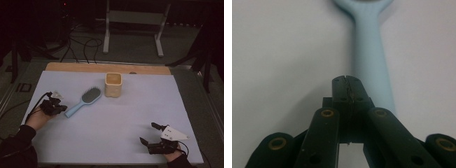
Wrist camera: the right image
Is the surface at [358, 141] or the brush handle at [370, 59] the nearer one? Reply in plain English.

That would be the surface at [358, 141].

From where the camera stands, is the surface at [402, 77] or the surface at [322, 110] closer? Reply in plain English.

The surface at [322, 110], by the look of it.

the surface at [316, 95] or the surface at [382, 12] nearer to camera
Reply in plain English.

the surface at [316, 95]

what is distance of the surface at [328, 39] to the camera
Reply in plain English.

Estimated at 15.0cm.

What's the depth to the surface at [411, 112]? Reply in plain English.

Its depth is about 13.6cm.

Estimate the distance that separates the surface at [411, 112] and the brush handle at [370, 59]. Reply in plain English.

About 5.9cm apart.

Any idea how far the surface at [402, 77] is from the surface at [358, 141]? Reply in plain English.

They're about 8.6cm apart.

